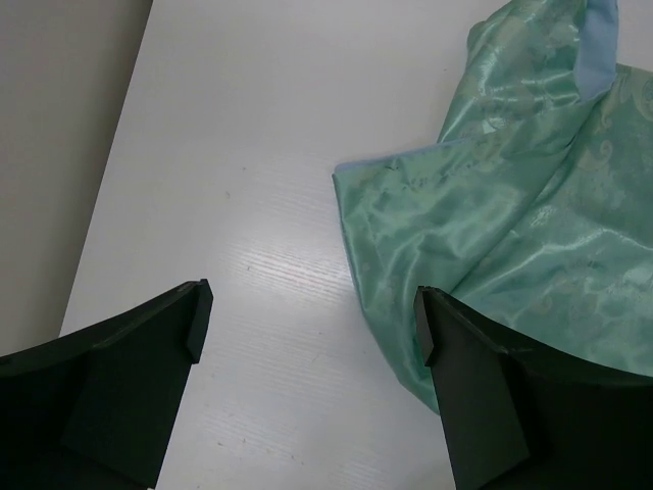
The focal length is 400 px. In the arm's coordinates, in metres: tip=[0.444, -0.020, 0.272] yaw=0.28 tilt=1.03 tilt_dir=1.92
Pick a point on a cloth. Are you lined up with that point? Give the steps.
Cloth: pixel (517, 214)
Where the gripper would land, going straight down: (353, 301)
Gap right in the picture ≈ 0.155 m
Gap up in the picture ≈ 0.080 m
Picture right, in the arm's axes = (cos(yaw), sin(yaw)) = (cos(0.28), sin(0.28)) = (0.961, 0.276)
Picture up, in the arm's axes = (-sin(yaw), cos(yaw)) = (-0.276, 0.961)
Move = gap right × picture right + gap up × picture up = 0.155 × (0.961, 0.276) + 0.080 × (-0.276, 0.961) = (0.127, 0.120) m
Target = tip + move = (0.444, -0.020) + (0.127, 0.120) = (0.571, 0.100) m
Length of the move = √(0.127² + 0.120²) = 0.175 m
Lined up (within 0.02 m)? 0.175 ≥ 0.02, so no
